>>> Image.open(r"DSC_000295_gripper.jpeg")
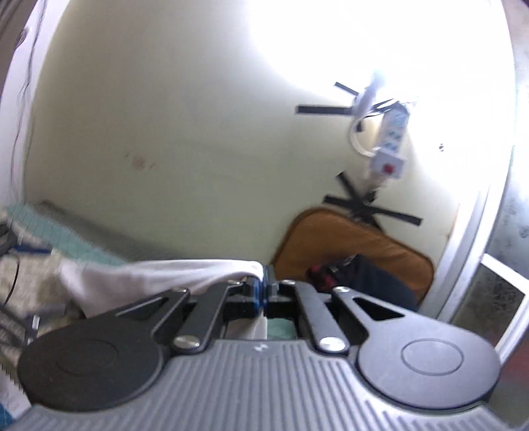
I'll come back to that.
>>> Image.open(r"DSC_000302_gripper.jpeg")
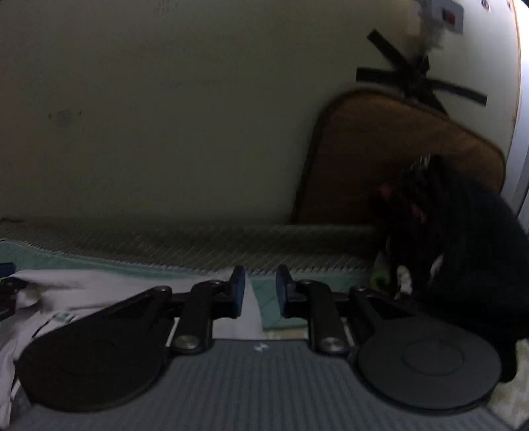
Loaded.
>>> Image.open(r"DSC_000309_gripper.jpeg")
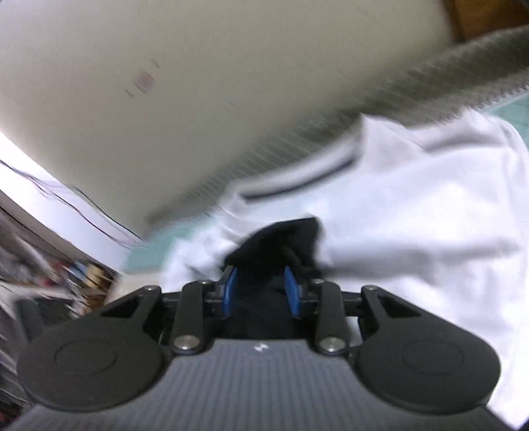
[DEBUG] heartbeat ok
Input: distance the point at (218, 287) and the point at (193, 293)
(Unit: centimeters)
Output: 1.5 cm
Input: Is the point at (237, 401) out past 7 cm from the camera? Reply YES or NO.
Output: NO
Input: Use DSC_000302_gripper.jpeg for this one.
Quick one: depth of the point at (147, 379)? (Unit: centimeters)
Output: 4.4 cm
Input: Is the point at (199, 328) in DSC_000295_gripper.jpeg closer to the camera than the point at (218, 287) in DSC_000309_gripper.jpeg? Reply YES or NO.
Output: YES
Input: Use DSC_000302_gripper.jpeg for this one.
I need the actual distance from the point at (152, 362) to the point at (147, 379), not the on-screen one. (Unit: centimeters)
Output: 0.5 cm
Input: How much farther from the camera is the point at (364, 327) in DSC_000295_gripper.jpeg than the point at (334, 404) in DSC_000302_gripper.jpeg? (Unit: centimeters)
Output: 2.5 cm
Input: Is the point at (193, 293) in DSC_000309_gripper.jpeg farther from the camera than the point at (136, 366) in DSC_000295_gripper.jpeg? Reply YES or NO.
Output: YES
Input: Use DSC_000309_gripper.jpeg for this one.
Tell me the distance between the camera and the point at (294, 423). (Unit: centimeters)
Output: 3.6 cm
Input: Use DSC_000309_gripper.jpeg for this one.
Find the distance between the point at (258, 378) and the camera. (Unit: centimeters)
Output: 4.9 cm
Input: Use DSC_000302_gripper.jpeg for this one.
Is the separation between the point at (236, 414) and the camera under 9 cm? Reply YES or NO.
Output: YES
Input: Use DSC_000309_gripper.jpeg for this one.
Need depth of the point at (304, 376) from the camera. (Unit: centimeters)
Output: 4.9 cm
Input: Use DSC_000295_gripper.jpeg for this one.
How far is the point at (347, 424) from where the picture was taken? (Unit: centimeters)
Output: 3.5 cm
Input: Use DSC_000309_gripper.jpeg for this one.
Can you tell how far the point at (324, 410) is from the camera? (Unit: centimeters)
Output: 3.9 cm
